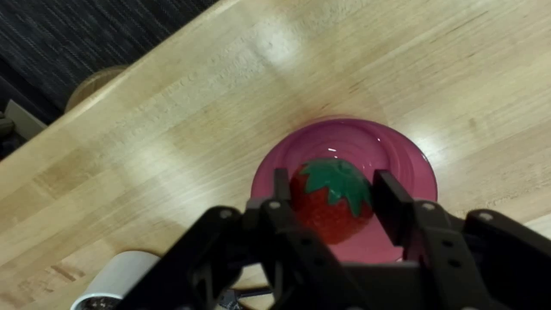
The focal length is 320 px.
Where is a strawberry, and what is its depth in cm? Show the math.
Position in the image: (328, 213)
Opposite edges: (298, 168), (364, 225)
Apparent size = sqrt((364 - 298)^2 + (225 - 168)^2) = 87 px
Physical size ≈ 4.3 cm
Distance = focal length * physical size / apparent size = 320 * 4.3 / 87 = 15.8 cm
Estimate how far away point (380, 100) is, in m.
0.221
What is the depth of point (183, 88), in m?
0.228
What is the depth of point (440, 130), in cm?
22.7
